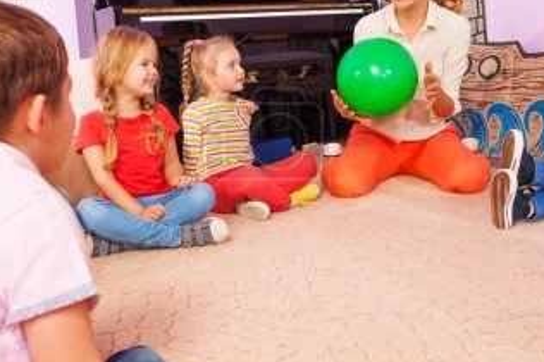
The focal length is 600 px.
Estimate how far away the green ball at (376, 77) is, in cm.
201.4
